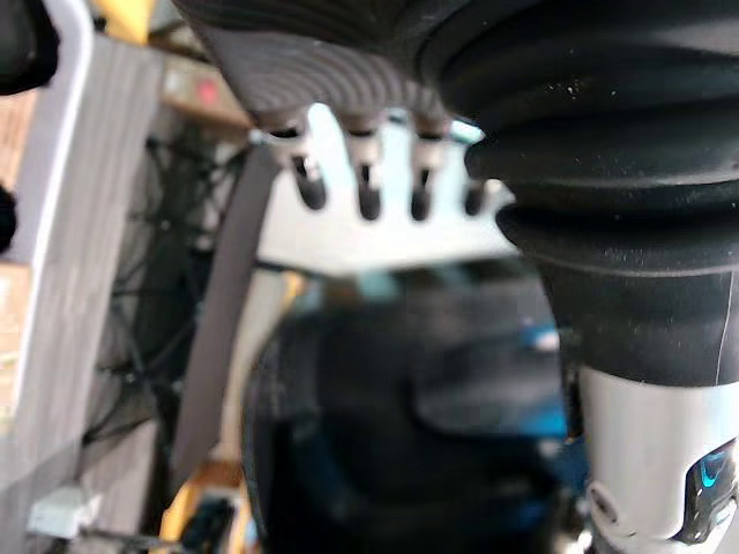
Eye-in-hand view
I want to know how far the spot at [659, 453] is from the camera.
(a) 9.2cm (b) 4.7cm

a

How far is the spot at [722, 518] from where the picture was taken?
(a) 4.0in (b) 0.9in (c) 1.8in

a

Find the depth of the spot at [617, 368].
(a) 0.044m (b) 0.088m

b

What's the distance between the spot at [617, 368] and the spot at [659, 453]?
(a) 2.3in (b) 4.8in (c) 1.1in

c

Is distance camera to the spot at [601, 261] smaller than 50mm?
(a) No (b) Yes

a

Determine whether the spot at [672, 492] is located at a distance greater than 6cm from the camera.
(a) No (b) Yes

b

